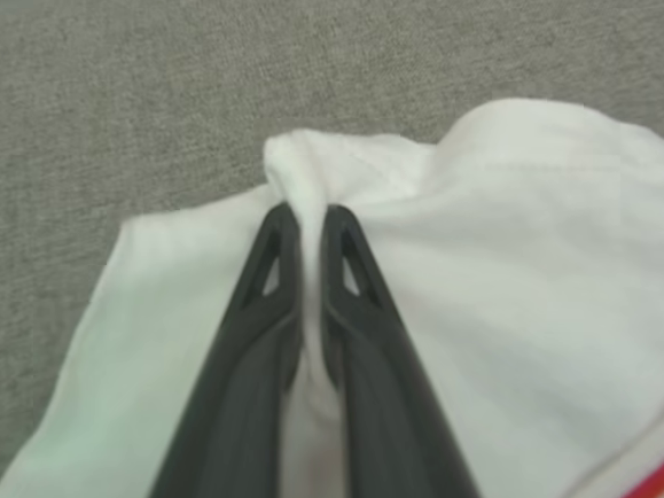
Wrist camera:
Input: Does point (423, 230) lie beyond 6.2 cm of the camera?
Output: Yes
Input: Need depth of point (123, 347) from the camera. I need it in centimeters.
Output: 10.9 cm
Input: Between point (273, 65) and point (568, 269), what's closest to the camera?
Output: Point (568, 269)
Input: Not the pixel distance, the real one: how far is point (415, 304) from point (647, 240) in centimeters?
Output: 4.9 cm
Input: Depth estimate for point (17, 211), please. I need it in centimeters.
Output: 12.8 cm
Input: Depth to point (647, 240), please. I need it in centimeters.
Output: 11.1 cm
